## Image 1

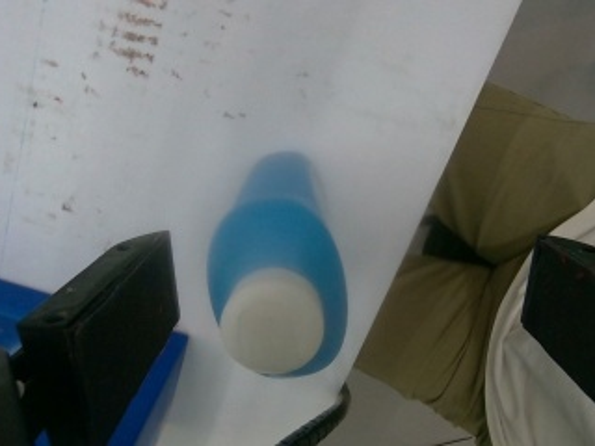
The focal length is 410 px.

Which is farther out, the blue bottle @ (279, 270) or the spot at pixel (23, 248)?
the spot at pixel (23, 248)
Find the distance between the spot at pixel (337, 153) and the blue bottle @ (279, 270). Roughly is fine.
189 mm
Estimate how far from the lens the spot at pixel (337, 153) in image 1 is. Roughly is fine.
308 mm
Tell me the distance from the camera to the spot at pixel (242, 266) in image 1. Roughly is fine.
140 mm
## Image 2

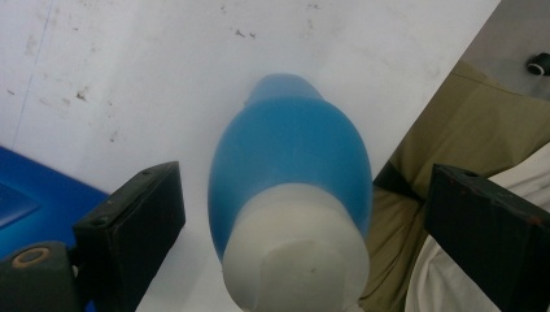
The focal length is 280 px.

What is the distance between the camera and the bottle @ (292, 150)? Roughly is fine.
76 mm
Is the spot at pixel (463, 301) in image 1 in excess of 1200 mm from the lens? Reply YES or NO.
NO
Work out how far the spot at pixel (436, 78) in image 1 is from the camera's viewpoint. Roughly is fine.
294 mm
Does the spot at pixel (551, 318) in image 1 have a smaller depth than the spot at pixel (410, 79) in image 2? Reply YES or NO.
YES
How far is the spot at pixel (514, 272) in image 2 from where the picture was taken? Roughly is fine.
65 mm
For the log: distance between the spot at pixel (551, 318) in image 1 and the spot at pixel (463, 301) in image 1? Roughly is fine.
440 mm
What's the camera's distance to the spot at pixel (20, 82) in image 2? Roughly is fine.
237 mm
